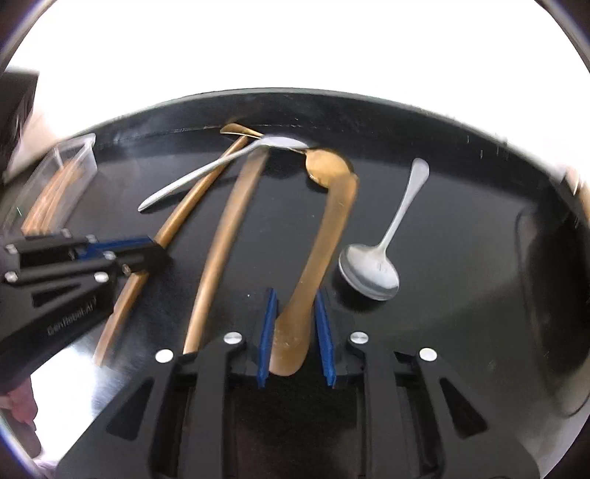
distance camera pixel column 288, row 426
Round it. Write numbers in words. Ten centimetres.
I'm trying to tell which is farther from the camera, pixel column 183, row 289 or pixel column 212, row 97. Pixel column 212, row 97.
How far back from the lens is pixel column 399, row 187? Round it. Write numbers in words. Nineteen centimetres.
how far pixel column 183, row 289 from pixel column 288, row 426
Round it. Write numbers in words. Eleven centimetres.
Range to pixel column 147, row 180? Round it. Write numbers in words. Twenty centimetres.
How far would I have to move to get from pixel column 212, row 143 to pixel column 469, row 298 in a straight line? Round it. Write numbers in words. Twenty-nine centimetres.
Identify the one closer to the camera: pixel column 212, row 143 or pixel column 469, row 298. Pixel column 469, row 298.
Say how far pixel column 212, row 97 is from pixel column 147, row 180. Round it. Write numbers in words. Twelve centimetres.
